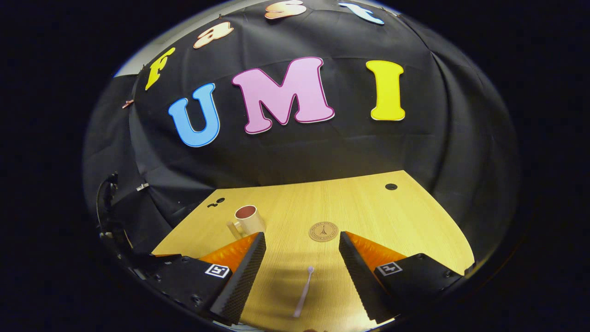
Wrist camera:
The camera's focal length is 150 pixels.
The camera sees pixel <225, 155> at a depth of 66.1 cm.
The distance between the lens and the coaster @ <323, 231> is 41.7 cm.
Of pixel <392, 128> and the cup @ <249, 220>, the camera is farther from pixel <392, 128>.
The desktop @ <392, 217> sits 38.5 cm from the camera.
Given pixel <303, 270> and pixel <334, 111>, the farther one from the lens is pixel <334, 111>.
Seen from the camera, pixel <266, 190> lies at a depth of 74.5 cm.
Pixel <262, 111> appears at a camera distance of 52.7 cm.
Pixel <191, 205> has a depth from the camera of 80.3 cm.
